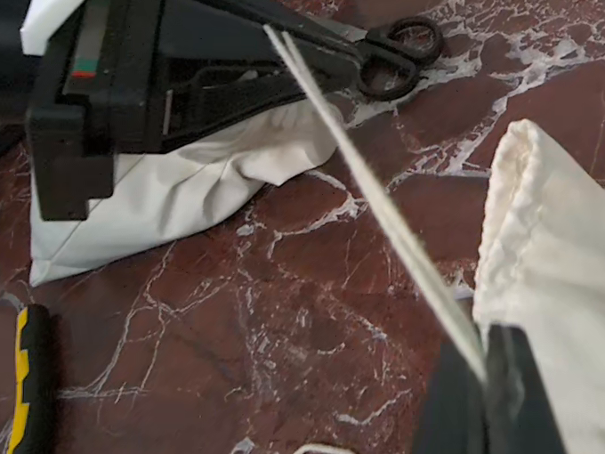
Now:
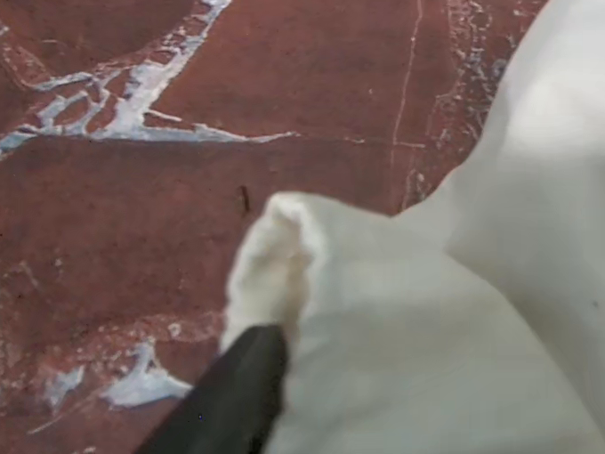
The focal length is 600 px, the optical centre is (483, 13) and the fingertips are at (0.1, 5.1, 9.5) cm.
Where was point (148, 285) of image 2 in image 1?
[461, 244]
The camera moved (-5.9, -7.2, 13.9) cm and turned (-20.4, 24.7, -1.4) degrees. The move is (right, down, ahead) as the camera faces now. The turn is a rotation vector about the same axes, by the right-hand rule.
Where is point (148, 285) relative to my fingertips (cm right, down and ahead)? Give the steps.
Match in image 1: (461, 244)
Lens distortion: small
Without the rotation = (461, 244) rotated by (20.4, -24.7, 1.4) degrees = (186, 26)
Disparity in y = 26 − 285 = -259 px
Pixels from centre = 26 − 13 = 13 px
Depth = (focal length × move down − pixels from centre × move ahead) / disparity = (600 × (-7.2) − 13 × 13.9) / (-259) = (-4320 − 180.7) / (-259) = -4500.7 / (-259) = 17.4 cm
Right of the camera ≈ -9.7 cm
Down from the camera ≈ 7.4 cm
From the fingertips = (right, down, depth) − fingertips = (-9.7, 7.4, 17.4) − (0.1, 5.1, 9.5) = (-9.8, 2.3, 7.9) cm
Between the fingers? no
